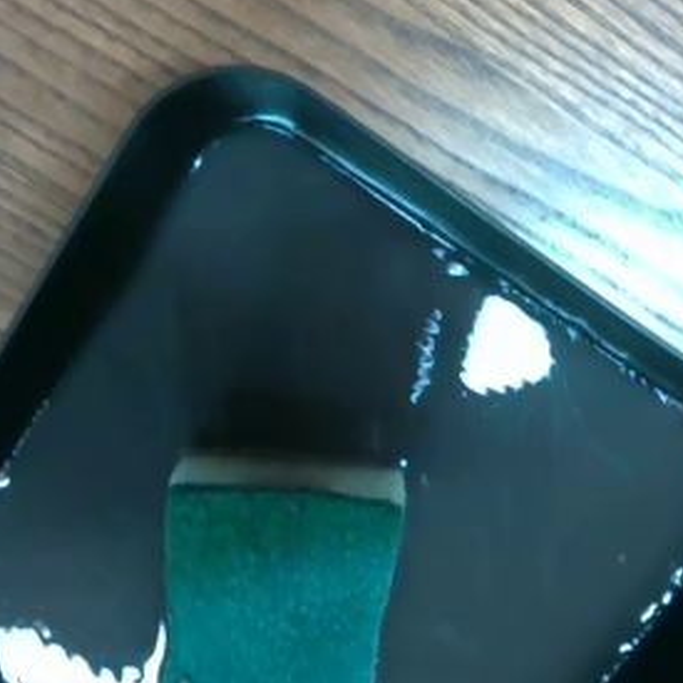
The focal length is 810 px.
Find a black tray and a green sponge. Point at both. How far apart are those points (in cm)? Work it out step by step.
Black tray: at (286, 301), depth: about 20.5 cm
Green sponge: at (281, 535), depth: about 18.6 cm
Offset in the image plane: about 5.5 cm
Depth offset = 20.5 - 18.6 = 1.9 cm
Distance = sqrt(offset in the image plane^2 + depth offset^2) = sqrt(5.5^2 + 1.9^2) = 5.8 cm
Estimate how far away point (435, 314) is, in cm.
20.8
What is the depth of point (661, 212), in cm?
21.0
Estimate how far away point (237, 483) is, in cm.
18.7
